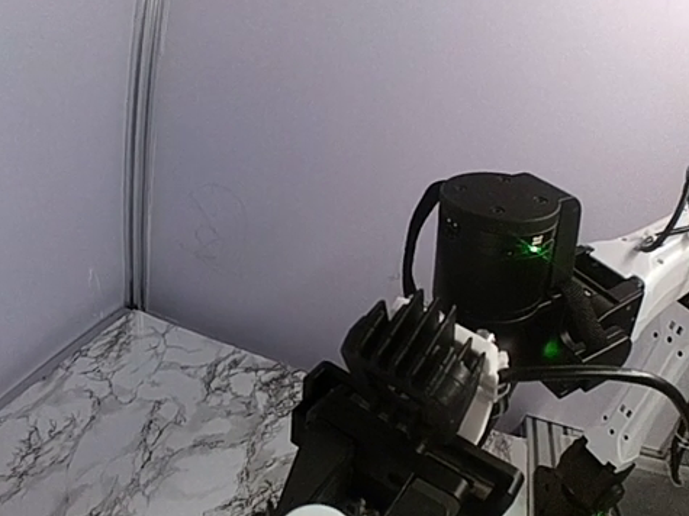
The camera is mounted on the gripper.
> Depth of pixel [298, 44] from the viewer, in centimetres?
Somewhere near 64.1cm.
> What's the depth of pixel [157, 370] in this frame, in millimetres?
Somewhere near 685mm.
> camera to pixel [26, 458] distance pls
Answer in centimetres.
Its depth is about 47.4cm.
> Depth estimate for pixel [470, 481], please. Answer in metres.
Roughly 0.173m from the viewpoint.
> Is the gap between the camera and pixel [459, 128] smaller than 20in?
no
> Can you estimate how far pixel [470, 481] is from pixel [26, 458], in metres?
Roughly 0.552m.
